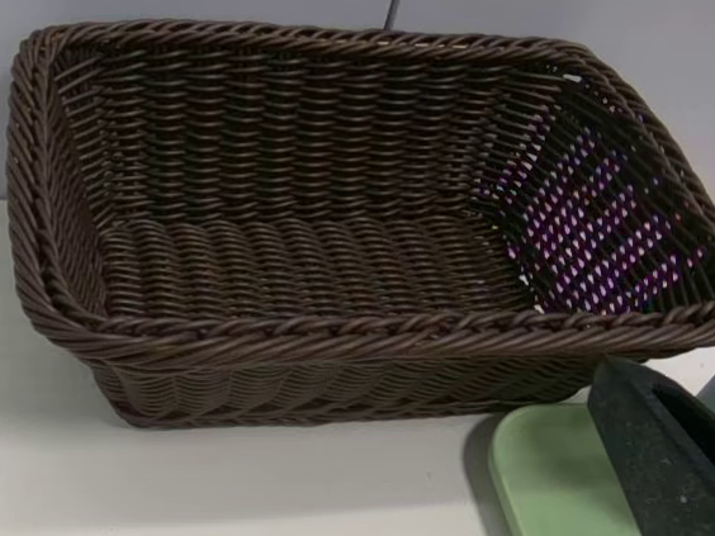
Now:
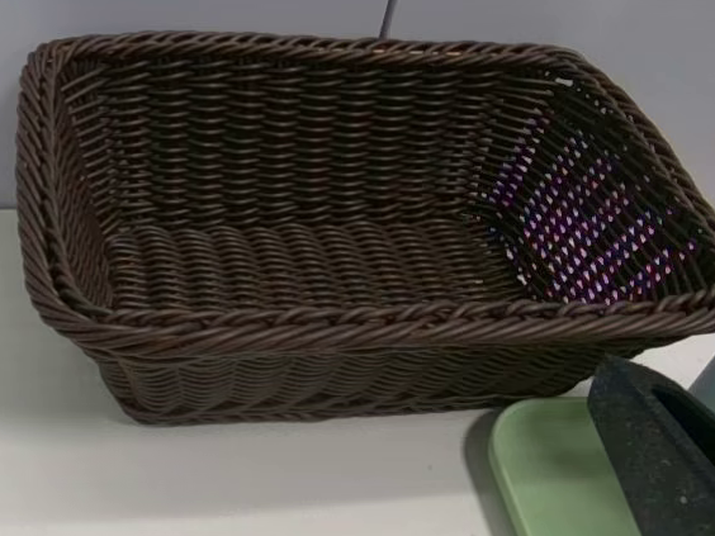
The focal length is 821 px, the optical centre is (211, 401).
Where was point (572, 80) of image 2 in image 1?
[580, 76]
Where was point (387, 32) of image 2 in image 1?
[392, 22]
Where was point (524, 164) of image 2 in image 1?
[529, 161]
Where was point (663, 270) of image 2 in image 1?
[670, 277]
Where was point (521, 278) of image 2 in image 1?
[523, 278]
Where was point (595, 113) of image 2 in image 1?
[603, 111]
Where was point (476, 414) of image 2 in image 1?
[476, 420]
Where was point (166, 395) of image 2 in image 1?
[161, 401]
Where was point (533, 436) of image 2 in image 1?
[534, 443]
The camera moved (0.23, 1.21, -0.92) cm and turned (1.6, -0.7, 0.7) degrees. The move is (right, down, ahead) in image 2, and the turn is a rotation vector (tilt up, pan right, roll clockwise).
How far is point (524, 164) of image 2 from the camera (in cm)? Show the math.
In image 1: (529, 161)
Lens distortion: small
Without the rotation = (529, 161) rotated by (-1.6, 0.7, -0.7) degrees = (535, 181)
Disparity in y = 181 − 164 = 17 px
Pixels from centre = 181 − 401 = -220 px
Depth = (focal length × move down − pixels from centre × move ahead) ÷ disparity = (821 × 1.21 − (-220) × (-0.92)) ÷ 17 = (993.41 − 202.4) ÷ 17 = 791.01 ÷ 17 = 46.5 cm
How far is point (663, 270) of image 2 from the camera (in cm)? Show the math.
In image 1: (670, 277)
Lens distortion: small
Without the rotation = (670, 277) rotated by (-1.6, 0.7, -0.7) degrees = (680, 294)
Disparity in y = 294 − 270 = 24 px
Pixels from centre = 294 − 401 = -107 px
Depth = (focal length × move down − pixels from centre × move ahead) ÷ disparity = (821 × 1.21 − (-107) × (-0.92)) ÷ 24 = (993.41 − 98.44) ÷ 24 = 894.97 ÷ 24 = 37.3 cm
